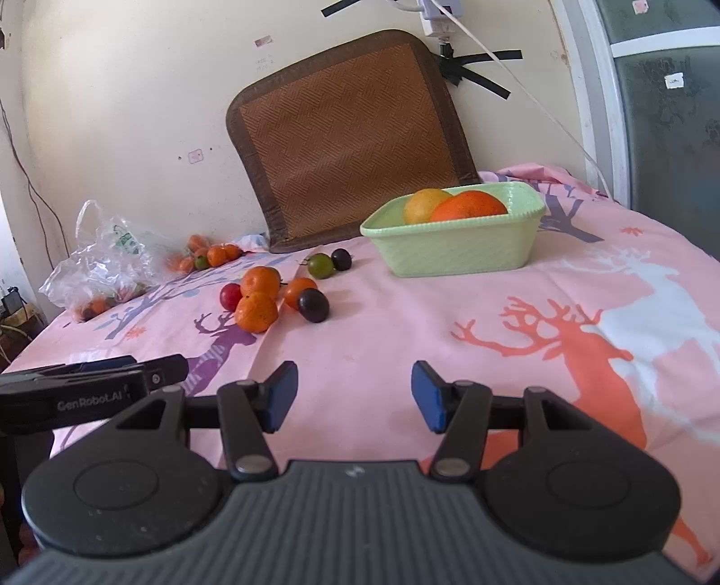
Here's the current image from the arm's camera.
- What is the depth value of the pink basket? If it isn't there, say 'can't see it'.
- can't see it
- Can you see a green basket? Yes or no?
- Yes.
